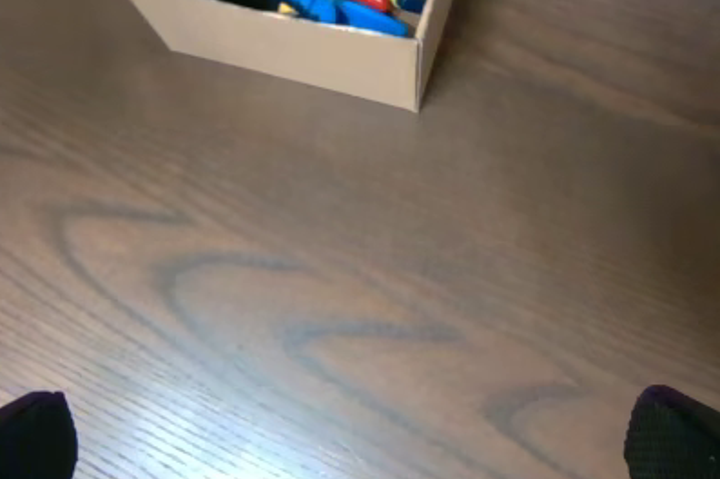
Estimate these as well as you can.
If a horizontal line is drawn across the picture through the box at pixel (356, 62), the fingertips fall below it.
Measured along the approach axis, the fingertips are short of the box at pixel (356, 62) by 0.295m.
